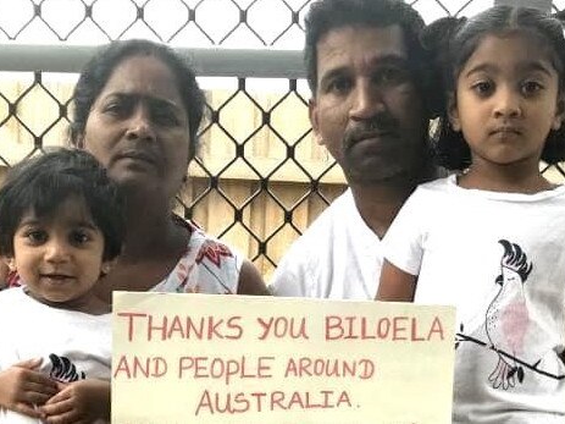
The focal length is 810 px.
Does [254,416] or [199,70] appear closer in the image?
[254,416]

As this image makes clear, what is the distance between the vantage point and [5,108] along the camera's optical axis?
1.06 meters

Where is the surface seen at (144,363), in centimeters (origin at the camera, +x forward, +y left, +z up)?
(63, 11, -12)

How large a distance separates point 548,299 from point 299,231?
381 mm

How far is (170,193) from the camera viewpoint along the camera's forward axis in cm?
79

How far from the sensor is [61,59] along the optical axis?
881 mm

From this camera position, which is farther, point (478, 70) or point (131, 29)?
point (131, 29)

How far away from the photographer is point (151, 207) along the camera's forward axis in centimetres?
79

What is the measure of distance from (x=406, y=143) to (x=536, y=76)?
0.14 meters

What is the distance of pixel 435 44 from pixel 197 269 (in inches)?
12.4

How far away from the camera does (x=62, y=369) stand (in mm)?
710

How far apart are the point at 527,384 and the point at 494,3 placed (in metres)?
0.36

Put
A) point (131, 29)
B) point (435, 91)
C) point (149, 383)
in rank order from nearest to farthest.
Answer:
point (149, 383), point (435, 91), point (131, 29)

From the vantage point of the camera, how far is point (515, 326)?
68cm

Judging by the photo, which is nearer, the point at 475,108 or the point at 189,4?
the point at 475,108

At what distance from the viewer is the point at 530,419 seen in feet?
2.22

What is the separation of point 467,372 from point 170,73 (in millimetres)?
388

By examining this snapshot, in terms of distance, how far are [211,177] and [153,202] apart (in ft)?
0.66

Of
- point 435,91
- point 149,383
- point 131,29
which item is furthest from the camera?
point 131,29

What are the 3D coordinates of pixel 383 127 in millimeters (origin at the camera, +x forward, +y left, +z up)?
(762, -95, 79)

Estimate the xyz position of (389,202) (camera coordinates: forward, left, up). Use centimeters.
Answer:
(81, -11, 1)

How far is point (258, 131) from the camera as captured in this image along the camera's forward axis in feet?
3.20

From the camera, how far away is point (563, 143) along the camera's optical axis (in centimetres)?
76
